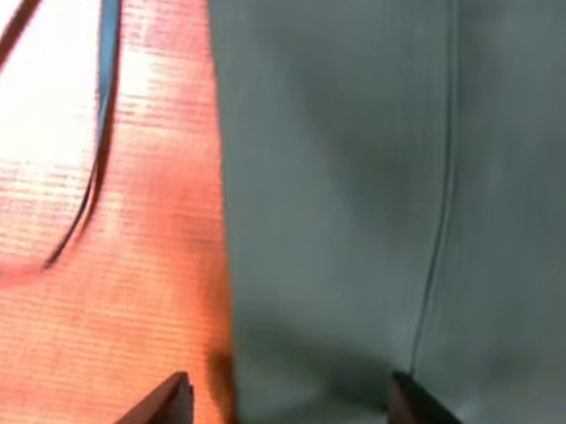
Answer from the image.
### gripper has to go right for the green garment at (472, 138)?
yes

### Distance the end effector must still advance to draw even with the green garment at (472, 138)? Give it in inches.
0.7 inches

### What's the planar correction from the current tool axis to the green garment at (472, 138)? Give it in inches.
right by 1.5 inches, up by 2.1 inches

